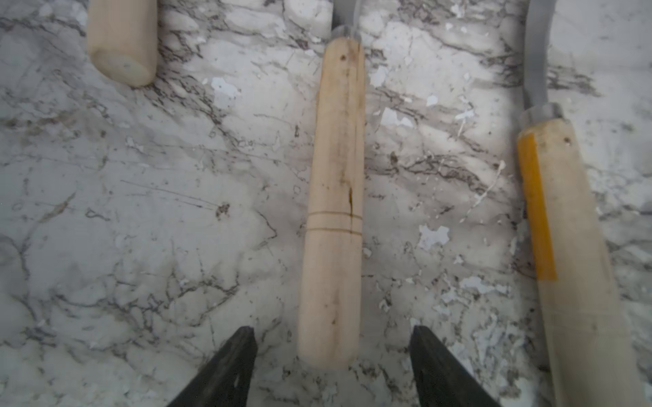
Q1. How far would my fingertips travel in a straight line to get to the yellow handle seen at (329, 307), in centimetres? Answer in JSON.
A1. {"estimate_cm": 2.1}

